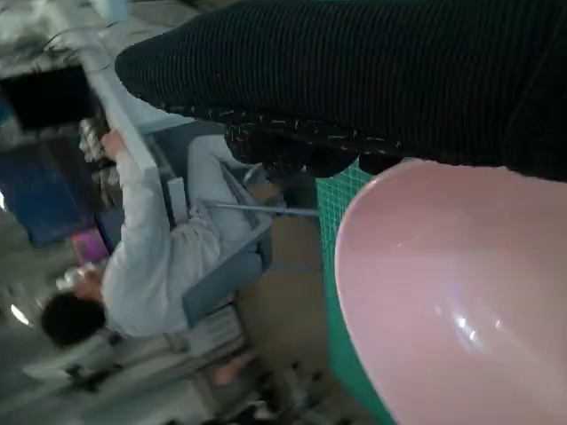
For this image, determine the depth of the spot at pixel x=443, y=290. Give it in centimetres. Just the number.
23.8
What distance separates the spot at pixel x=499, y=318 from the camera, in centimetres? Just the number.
22.8
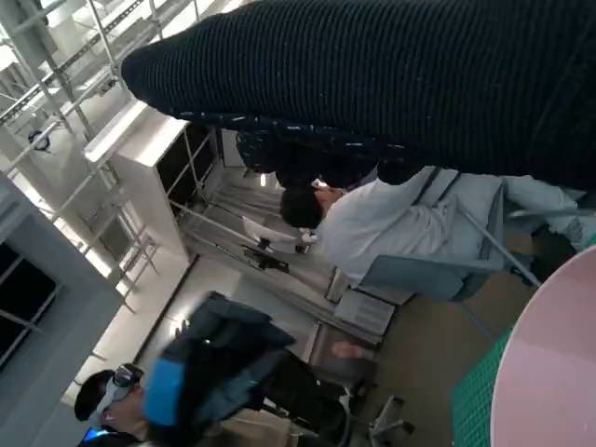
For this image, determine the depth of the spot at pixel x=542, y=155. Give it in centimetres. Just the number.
6.8
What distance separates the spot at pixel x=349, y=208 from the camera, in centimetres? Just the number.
117.8
